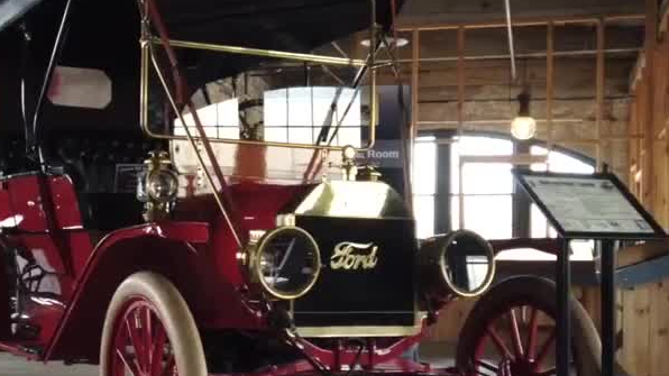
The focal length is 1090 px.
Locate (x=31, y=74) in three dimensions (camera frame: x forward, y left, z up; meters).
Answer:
(4.66, 1.32, 0.50)

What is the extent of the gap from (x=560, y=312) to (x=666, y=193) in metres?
8.33

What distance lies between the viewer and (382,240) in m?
3.34

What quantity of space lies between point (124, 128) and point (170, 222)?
5.38ft

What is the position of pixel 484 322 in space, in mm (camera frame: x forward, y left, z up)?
(3749, -496, -453)

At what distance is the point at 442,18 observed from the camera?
12239 mm

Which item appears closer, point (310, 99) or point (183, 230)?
point (183, 230)

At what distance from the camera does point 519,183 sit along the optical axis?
350 centimetres

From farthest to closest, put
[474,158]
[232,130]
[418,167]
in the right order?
1. [418,167]
2. [474,158]
3. [232,130]

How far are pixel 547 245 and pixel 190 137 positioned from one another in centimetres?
124

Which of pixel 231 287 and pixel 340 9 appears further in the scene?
pixel 340 9

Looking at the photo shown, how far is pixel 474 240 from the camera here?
342 centimetres

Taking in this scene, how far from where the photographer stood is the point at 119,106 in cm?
475

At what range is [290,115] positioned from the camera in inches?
157

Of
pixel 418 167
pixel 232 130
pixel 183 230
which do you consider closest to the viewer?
pixel 183 230

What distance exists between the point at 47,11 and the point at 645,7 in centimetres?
879

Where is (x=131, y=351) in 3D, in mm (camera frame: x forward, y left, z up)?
(3327, 626, -508)

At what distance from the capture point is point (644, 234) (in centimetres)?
334

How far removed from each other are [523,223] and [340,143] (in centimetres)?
980

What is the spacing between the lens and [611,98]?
15.9 metres

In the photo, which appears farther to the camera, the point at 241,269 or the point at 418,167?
the point at 418,167

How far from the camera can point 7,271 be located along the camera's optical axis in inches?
179

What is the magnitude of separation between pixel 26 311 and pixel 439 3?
8.52 m
